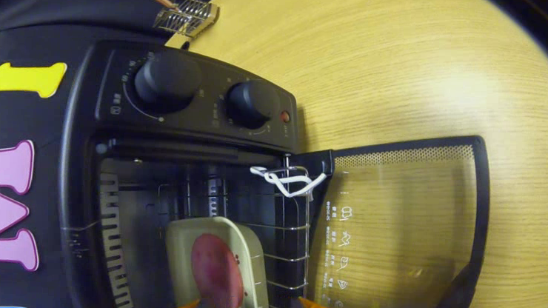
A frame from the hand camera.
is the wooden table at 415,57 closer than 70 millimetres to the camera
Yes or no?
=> no
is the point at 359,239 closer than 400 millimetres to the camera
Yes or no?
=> yes
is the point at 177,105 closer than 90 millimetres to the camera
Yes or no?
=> no
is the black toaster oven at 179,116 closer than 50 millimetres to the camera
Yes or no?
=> no
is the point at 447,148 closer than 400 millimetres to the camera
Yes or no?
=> yes
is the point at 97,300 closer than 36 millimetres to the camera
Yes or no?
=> no
